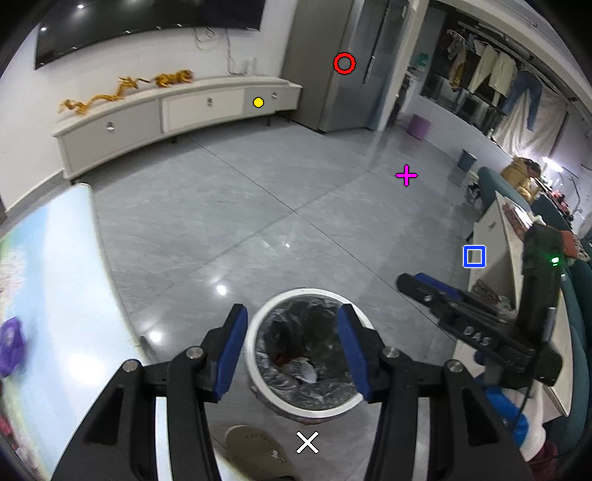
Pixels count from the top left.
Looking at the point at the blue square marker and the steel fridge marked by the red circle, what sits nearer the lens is the point at the blue square marker.
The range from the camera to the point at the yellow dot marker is 1.397 meters.
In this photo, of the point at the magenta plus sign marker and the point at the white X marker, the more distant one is the point at the magenta plus sign marker.
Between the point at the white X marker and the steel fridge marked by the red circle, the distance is 2.103 meters.
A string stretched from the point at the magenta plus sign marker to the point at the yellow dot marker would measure 1.284 meters.
